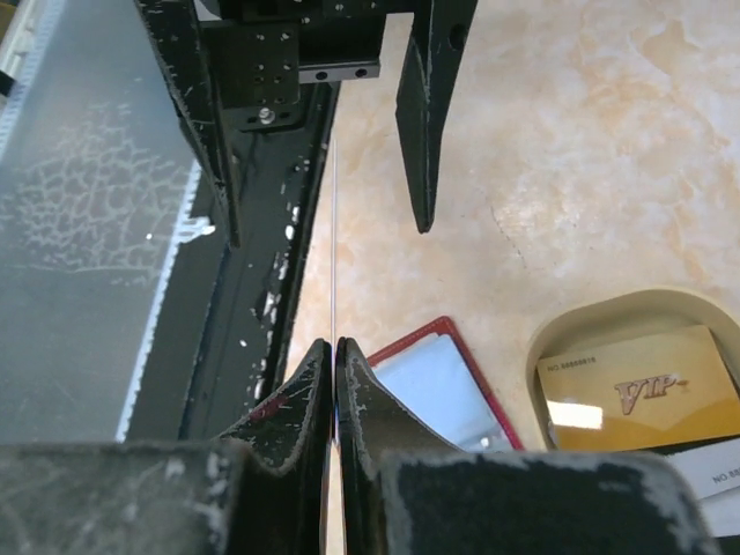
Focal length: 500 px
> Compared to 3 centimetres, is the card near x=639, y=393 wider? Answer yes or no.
Yes
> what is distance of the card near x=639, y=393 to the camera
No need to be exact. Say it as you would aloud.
Twenty-five centimetres
